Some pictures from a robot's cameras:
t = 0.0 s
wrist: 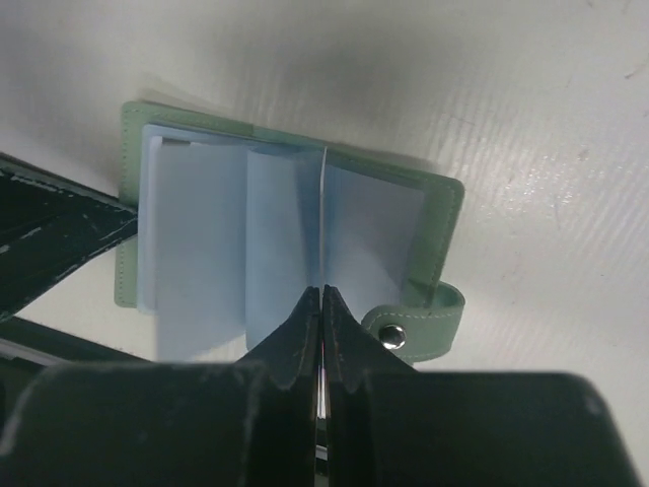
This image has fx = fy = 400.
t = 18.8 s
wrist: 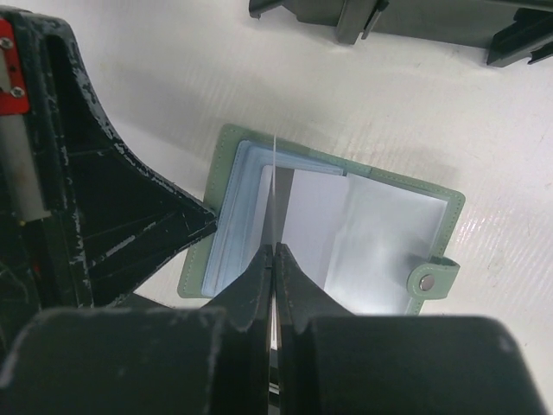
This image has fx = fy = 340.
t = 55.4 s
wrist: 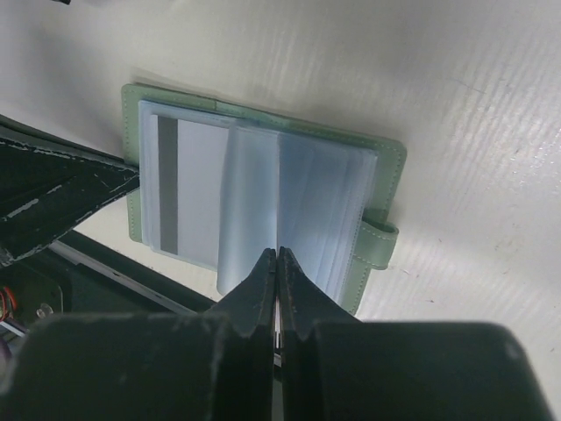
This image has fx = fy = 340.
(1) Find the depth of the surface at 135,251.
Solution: About 0.248 m
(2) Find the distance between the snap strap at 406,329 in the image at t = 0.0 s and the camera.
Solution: About 0.160 m
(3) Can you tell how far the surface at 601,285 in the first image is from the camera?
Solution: About 0.181 m
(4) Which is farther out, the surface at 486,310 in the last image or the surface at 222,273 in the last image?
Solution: The surface at 222,273 in the last image
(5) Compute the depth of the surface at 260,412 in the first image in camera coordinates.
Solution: About 0.035 m
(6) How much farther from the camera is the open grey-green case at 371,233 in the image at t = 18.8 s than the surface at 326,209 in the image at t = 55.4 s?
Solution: 0.044 m
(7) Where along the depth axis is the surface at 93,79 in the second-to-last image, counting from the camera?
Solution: About 0.216 m
